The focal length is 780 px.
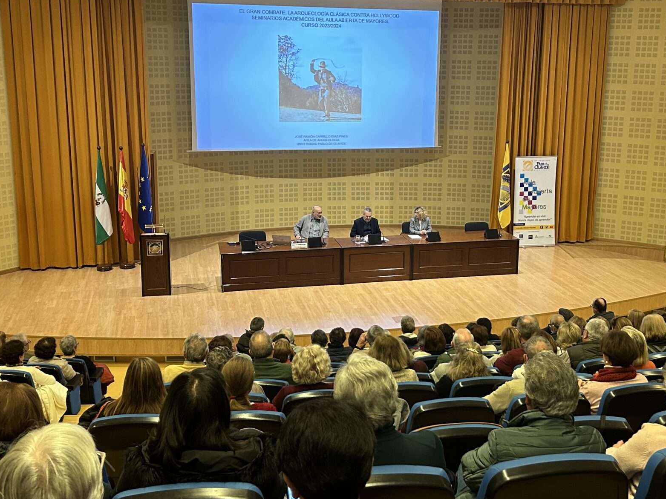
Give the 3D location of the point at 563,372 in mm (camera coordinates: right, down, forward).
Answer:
(812, 433, 2720)

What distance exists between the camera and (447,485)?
7.34 feet

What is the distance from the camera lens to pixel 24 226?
11084mm

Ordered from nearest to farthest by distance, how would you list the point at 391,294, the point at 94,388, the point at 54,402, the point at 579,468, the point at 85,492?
1. the point at 85,492
2. the point at 579,468
3. the point at 54,402
4. the point at 94,388
5. the point at 391,294

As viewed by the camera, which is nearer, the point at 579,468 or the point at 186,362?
the point at 579,468

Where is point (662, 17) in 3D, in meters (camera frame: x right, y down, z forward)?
(5.12, -3.61, 11.66)

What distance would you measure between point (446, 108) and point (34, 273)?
271 inches

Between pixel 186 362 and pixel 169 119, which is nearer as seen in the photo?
pixel 186 362

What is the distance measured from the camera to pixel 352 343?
21.0 feet

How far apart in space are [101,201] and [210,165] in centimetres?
204

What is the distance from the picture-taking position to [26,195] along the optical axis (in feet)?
36.0

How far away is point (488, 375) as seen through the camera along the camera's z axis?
4848 millimetres

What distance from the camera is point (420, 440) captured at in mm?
2700

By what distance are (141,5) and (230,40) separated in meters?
1.34

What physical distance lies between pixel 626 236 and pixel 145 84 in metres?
7.97

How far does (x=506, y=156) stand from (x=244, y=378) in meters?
9.21

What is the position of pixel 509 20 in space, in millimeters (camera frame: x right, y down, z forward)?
(2813, -3646, 12101)

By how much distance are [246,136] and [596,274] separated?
5.57 metres

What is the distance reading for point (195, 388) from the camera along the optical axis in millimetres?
2471

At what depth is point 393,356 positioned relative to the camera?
4654 mm

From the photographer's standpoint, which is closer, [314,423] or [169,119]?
[314,423]

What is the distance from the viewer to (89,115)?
36.1 ft

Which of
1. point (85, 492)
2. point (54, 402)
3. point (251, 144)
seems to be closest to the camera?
point (85, 492)
